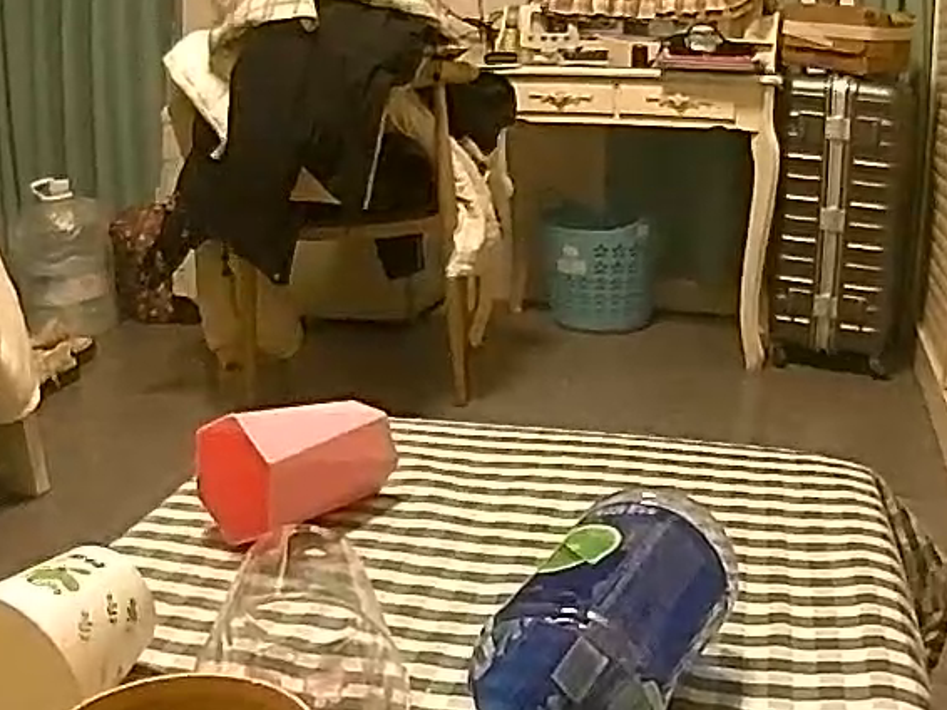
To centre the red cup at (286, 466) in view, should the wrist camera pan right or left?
left
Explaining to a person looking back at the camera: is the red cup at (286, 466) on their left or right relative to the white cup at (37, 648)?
left
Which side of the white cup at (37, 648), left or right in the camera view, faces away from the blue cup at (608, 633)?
left
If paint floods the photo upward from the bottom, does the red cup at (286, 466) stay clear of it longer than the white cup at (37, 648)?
yes
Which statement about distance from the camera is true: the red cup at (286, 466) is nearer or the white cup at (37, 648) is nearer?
the white cup is nearer
